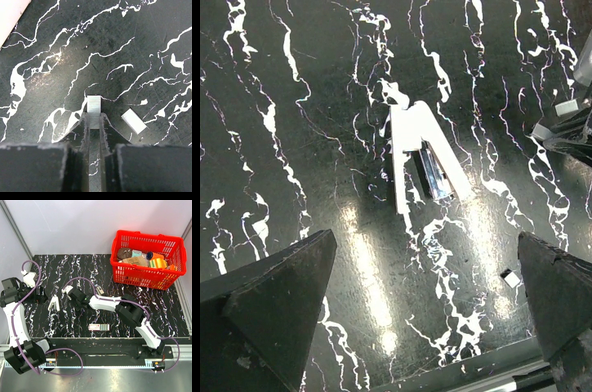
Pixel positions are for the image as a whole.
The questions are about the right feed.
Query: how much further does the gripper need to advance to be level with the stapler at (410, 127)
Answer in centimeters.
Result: 16.5
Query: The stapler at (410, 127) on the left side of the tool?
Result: yes
